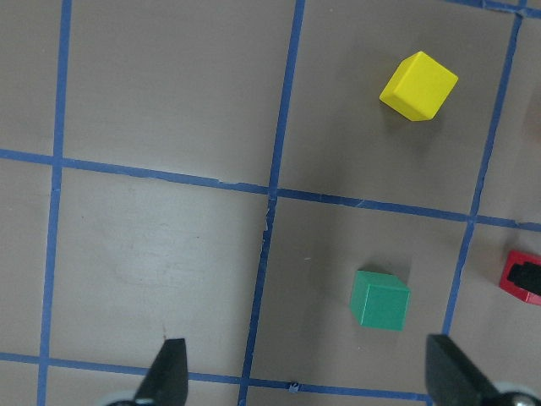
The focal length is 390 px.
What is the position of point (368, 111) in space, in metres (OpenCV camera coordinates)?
(0.108, -0.105, 0.443)

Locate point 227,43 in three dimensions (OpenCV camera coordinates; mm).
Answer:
(-48, -173, 422)

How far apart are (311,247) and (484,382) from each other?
0.353 meters

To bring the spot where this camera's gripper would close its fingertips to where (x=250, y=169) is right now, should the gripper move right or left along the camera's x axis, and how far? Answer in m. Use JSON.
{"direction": "left", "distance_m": 0.038}

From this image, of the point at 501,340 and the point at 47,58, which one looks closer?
the point at 47,58

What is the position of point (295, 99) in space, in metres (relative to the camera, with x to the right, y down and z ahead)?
(0.025, -0.117, 0.435)

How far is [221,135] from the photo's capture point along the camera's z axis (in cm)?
43.7

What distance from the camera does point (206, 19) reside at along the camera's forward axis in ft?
1.365

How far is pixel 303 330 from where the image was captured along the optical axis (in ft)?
1.574

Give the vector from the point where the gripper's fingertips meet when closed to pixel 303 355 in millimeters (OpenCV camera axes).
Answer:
(25, 129, 325)

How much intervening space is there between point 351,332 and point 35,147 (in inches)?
16.60

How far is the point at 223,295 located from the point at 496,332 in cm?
34.9

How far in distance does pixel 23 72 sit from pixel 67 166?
0.348 feet

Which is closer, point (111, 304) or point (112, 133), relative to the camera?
point (112, 133)

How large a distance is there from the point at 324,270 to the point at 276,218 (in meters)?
0.085

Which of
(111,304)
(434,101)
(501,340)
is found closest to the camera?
(434,101)

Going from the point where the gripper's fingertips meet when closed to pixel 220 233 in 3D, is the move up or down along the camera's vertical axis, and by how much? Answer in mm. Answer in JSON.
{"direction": "up", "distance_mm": 25}

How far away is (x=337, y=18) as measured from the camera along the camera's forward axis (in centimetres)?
42.4

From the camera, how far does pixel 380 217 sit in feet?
1.520

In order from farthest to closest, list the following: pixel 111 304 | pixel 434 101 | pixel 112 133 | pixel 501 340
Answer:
pixel 501 340 → pixel 111 304 → pixel 112 133 → pixel 434 101

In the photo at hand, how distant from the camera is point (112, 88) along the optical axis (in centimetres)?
42.1

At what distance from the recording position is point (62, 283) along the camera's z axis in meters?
0.452

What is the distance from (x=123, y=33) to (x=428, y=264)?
0.433 m

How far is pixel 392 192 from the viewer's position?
1.507ft

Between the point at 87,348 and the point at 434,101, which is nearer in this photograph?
the point at 434,101

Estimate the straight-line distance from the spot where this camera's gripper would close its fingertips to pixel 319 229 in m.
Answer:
0.305

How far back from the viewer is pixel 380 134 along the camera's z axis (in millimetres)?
448
